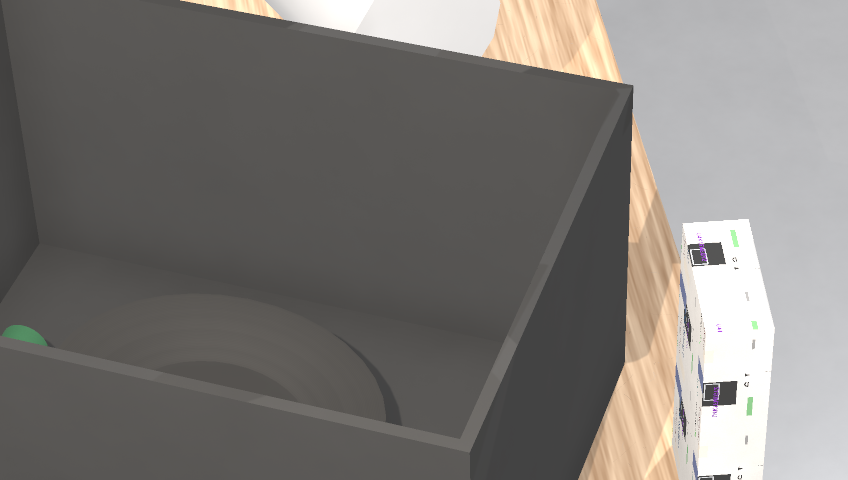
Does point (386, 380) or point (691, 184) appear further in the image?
point (691, 184)

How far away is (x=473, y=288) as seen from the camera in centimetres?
170.6

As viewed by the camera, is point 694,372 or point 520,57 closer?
point 694,372

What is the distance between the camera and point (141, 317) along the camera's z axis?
168.3 cm

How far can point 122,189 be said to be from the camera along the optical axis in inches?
68.94

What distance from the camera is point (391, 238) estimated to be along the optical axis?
1.701 meters

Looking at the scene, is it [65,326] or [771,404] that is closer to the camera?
[65,326]

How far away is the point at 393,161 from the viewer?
1659 millimetres

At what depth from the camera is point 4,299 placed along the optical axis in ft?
5.808

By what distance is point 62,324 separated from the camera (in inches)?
68.96

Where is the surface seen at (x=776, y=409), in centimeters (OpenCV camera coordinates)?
(32.0, 15.4, 252.5)

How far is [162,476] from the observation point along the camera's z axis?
4.757 feet

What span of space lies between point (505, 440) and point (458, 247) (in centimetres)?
27.5

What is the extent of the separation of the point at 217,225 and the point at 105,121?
9.7cm

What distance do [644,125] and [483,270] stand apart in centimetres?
116.1

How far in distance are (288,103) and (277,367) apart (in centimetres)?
16.1

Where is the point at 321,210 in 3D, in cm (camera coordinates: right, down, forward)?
(-6.3, -1.8, 170.5)

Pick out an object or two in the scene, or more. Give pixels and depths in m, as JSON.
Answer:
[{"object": "box", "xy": [721, 355], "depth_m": 1.493}]
